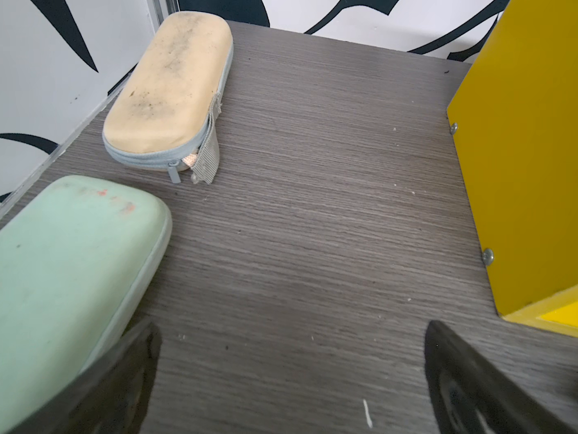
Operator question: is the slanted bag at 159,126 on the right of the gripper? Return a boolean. false
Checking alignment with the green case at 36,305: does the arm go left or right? left
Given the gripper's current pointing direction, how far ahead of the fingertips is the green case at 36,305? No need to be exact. 2 centimetres
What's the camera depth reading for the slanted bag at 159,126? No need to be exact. 19 centimetres
